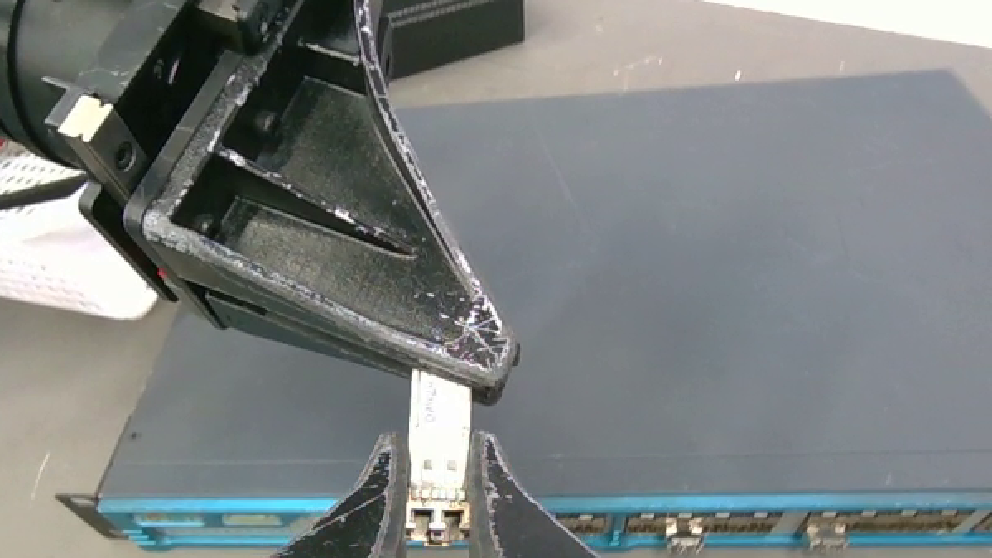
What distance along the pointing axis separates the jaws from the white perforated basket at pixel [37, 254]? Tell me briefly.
18.0 cm from the fingertips.

